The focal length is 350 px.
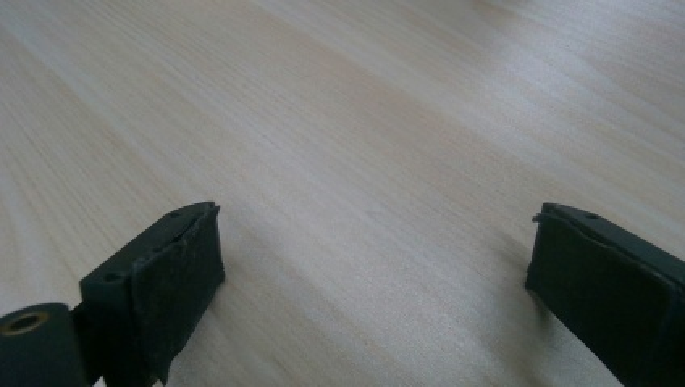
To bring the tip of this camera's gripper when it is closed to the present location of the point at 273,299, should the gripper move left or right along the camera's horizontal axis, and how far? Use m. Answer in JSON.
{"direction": "left", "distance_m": 0.028}

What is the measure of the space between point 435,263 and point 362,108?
61 mm

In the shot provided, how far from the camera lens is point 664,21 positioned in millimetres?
152

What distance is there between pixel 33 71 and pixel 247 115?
0.090m

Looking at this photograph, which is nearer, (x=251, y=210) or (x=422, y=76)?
(x=251, y=210)

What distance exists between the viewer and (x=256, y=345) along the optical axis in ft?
0.301

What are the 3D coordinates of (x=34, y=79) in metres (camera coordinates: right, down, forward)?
(-0.119, -0.044, 0.135)

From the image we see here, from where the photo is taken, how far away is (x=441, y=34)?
0.148m

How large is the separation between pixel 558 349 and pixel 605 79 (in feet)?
0.350

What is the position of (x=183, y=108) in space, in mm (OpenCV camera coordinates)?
(-58, -31, 129)

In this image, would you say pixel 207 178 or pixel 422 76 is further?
pixel 422 76

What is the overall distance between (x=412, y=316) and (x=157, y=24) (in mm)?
156

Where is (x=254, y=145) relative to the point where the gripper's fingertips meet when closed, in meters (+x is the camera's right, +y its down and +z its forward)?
(-0.039, -0.023, 0.009)

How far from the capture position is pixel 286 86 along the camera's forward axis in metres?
0.134

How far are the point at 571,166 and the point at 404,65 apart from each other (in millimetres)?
70

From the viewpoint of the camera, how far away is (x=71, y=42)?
145 mm

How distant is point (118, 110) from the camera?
128 mm

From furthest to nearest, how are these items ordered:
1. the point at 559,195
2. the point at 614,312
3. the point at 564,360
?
the point at 559,195 → the point at 564,360 → the point at 614,312

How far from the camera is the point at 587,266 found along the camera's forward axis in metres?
0.068

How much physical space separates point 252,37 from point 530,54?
0.115m

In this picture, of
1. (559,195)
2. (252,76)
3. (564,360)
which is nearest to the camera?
(564,360)

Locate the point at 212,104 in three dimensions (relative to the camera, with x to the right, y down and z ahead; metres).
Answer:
(-0.048, -0.033, 0.130)

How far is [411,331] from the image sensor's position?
0.307ft

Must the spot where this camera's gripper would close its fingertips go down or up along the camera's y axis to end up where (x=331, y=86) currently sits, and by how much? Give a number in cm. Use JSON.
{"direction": "up", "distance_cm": 4.7}

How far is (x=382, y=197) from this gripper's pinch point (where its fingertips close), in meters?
0.007

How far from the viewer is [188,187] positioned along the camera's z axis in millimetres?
113
